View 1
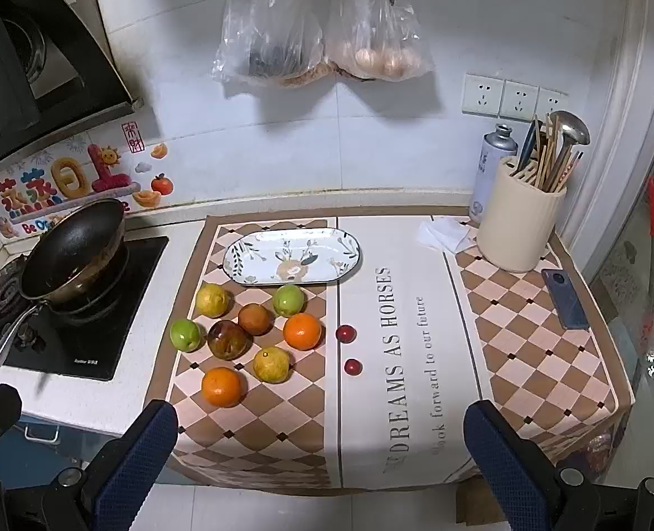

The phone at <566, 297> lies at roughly 23.2 in from the camera.
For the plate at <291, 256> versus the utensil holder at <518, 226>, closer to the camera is the utensil holder.
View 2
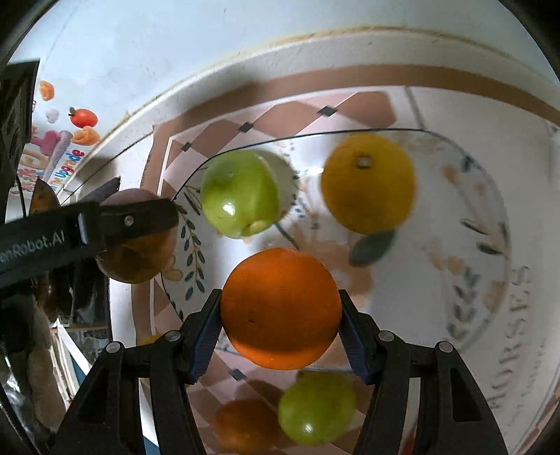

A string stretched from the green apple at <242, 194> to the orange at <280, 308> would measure 2.7 in.
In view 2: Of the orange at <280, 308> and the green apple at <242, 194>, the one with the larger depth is the green apple.
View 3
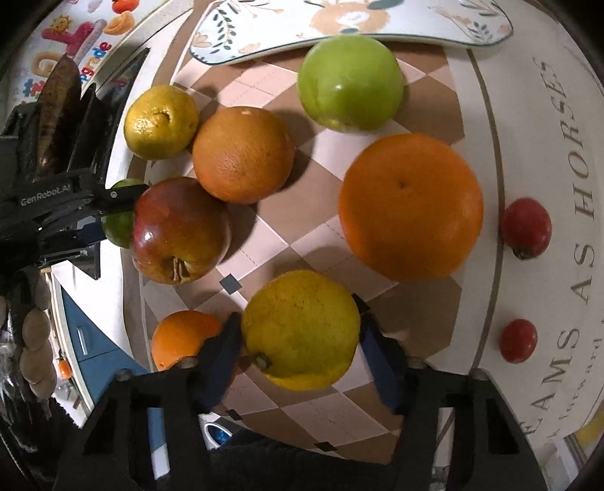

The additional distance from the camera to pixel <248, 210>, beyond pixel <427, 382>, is 3.4 in.
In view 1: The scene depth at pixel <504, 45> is 20.6 in.
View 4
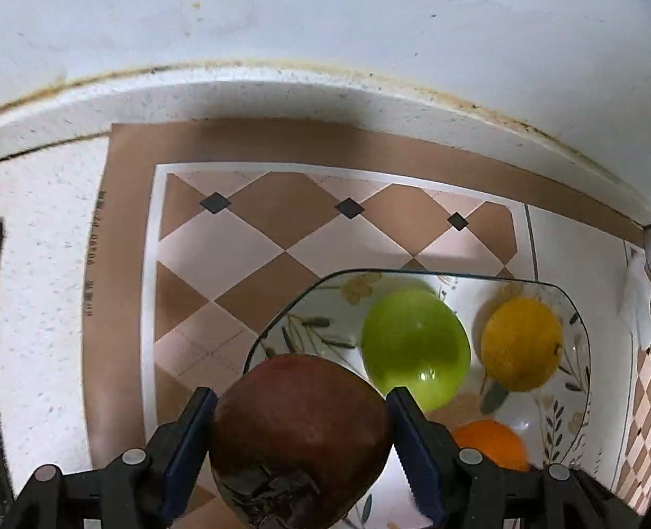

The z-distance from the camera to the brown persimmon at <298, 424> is 2.9 in.
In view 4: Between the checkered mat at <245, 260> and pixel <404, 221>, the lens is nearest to the checkered mat at <245, 260>.
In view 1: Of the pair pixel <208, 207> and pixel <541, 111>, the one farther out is pixel <208, 207>.
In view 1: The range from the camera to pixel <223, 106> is 25.6 in.
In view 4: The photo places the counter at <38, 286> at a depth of 5.9 in.
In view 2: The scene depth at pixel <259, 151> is 6.2 in.
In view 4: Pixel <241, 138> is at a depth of 7.8 in.
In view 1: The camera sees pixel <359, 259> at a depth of 27.7 in.
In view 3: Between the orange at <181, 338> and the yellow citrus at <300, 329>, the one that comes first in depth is the yellow citrus.
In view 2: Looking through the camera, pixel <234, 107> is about 8.2 in away.
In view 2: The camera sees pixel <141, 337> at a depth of 8.7 in.
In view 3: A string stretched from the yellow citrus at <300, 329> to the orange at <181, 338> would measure 3.3 in.
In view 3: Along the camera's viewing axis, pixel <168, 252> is 4.1 in out.
